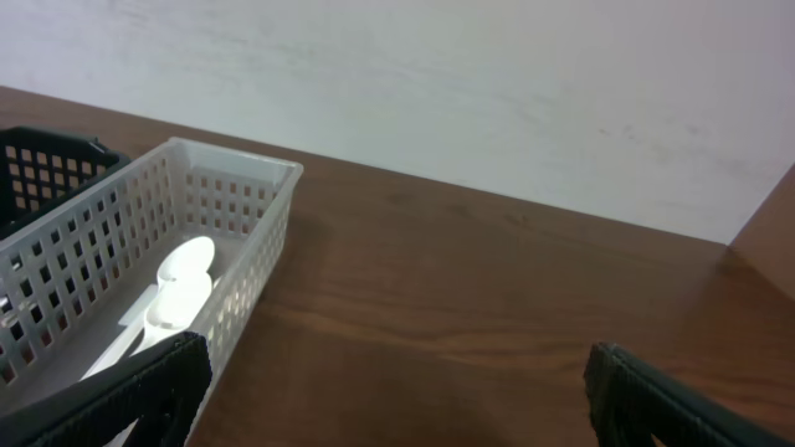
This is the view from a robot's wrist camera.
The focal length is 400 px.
To be level with the white spoon at column 183, row 296, the gripper must still advance 19 centimetres.
Projected onto the approach axis, the distance from the fingertips to the black basket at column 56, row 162 comes to 26 centimetres.
The lateral offset of the black basket from the gripper fingertips is 29 centimetres left.
From the hand's current position, the white spoon at column 183, row 296 is to the left.
